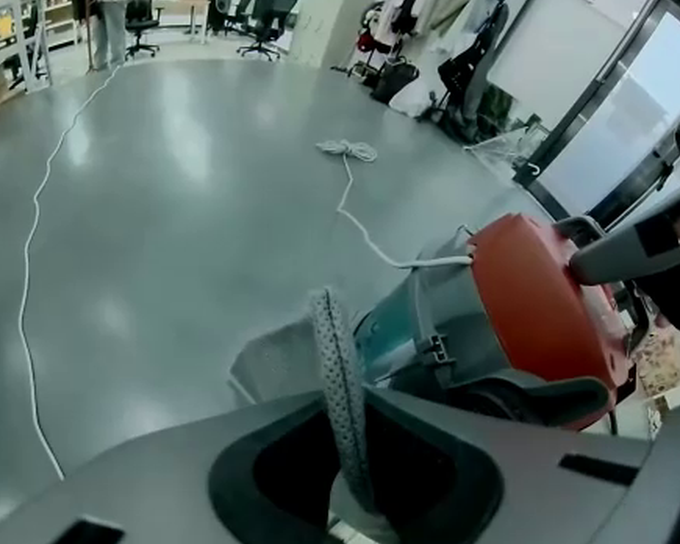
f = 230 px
The camera is separated from the surface at [178, 321] by 16.4 inches.
The 3D distance between the surface at [178, 321] and the surface at [144, 386] comes to 5.5 inches.
The surface at [250, 269] is at a depth of 21.1 inches.
The direct distance between the surface at [466, 122] and the surface at [250, 269] works out to 90.9 inches.
